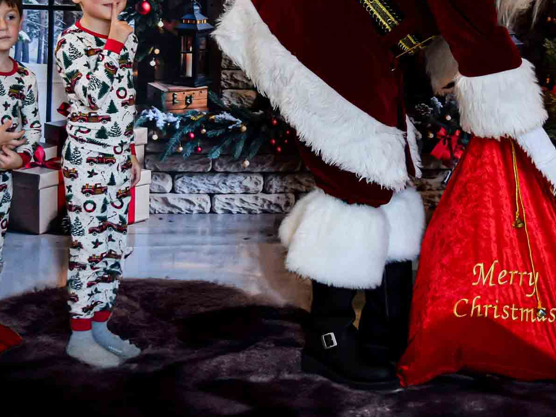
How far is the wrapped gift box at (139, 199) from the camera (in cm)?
393.6
